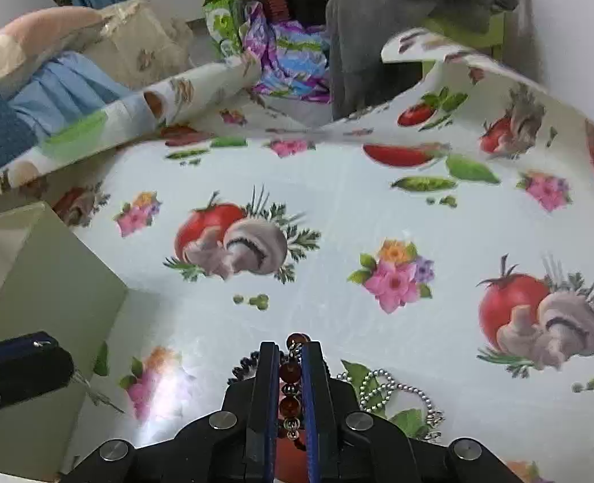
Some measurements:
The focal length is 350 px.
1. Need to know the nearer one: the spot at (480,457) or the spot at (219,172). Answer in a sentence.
Comparing the spot at (480,457) and the spot at (219,172), the smaller distance from the camera belongs to the spot at (480,457).
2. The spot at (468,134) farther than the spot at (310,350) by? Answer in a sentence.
The offset in depth of the spot at (468,134) relative to the spot at (310,350) is 282mm.
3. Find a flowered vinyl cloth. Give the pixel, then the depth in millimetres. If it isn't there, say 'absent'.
(403,224), 257mm
